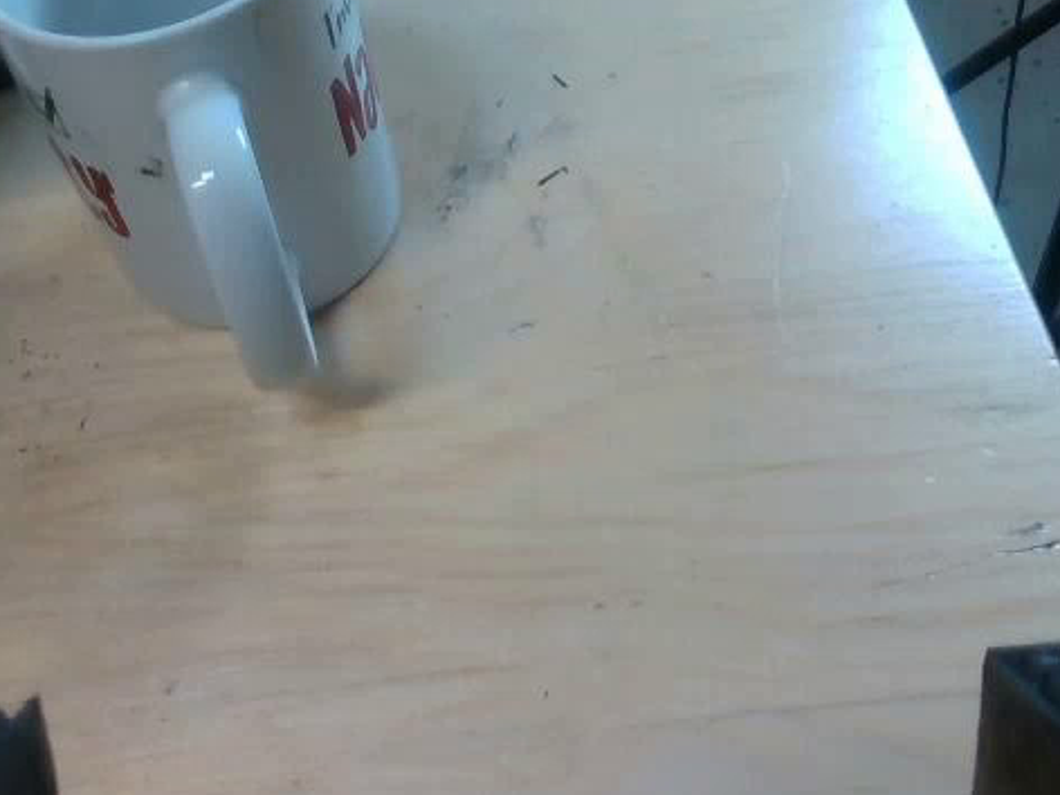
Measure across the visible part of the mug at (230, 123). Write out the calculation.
Real size ≈ 7.7 cm
Edges: (64, 165), (377, 87)
Size in pixels = sqrt((377 - 64)^2 + (165 - 87)^2) = 323 px
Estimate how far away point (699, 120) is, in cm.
38.2
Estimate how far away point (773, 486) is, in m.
0.316
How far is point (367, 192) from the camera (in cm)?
34.8
